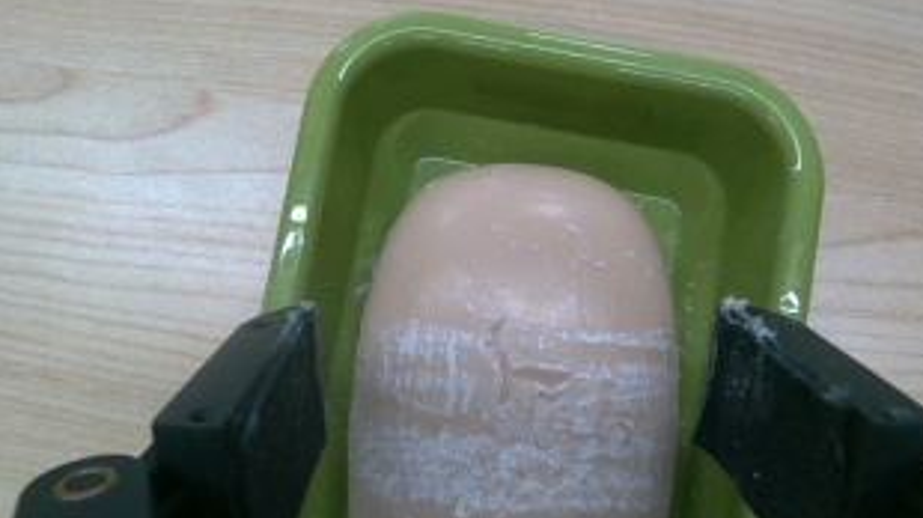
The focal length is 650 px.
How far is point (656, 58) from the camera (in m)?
0.108
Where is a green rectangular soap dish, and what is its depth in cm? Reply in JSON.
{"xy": [742, 138], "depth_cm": 11.2}
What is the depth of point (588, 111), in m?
0.119
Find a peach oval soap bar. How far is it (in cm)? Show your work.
Pixel: (513, 421)
Edges: (349, 421), (677, 421)
Span in the image = 677 - 349 = 328 px
Actual span ≈ 4.7 cm
Distance from the camera = focal length * actual span / span in the image = 650 * 4.7 / 328 = 9.3 cm
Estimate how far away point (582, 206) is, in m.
0.094
